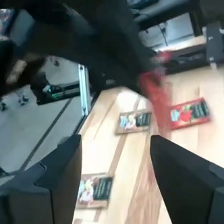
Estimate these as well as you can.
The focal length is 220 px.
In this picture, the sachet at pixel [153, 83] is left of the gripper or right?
right
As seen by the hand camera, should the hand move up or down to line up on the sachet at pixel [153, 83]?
up
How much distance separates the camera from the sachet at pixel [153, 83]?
approx. 4.6 in
